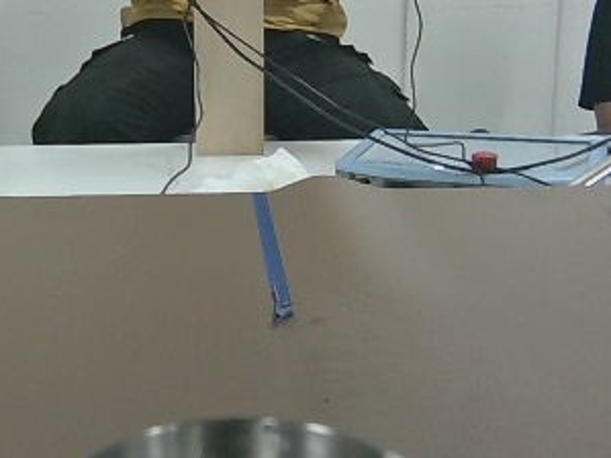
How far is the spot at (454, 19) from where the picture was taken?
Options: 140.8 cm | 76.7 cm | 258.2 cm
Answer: 258.2 cm
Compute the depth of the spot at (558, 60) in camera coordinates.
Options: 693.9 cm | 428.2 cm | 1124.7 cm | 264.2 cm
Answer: 264.2 cm
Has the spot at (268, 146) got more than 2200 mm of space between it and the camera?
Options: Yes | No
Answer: No
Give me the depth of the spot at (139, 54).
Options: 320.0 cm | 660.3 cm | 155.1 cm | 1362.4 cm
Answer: 155.1 cm
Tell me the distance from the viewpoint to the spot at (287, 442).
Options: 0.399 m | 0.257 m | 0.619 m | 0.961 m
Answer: 0.257 m
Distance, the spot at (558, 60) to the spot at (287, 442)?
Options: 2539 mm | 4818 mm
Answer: 2539 mm
